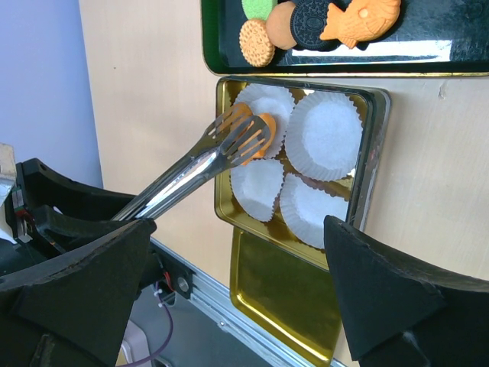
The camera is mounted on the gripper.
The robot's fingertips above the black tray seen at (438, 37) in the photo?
no
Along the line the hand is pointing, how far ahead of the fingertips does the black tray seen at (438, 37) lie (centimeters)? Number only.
15.3
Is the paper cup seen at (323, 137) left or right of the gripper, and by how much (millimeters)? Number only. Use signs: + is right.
+86
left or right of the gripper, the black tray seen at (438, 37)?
right
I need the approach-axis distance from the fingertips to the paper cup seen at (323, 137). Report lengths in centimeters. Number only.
15.6
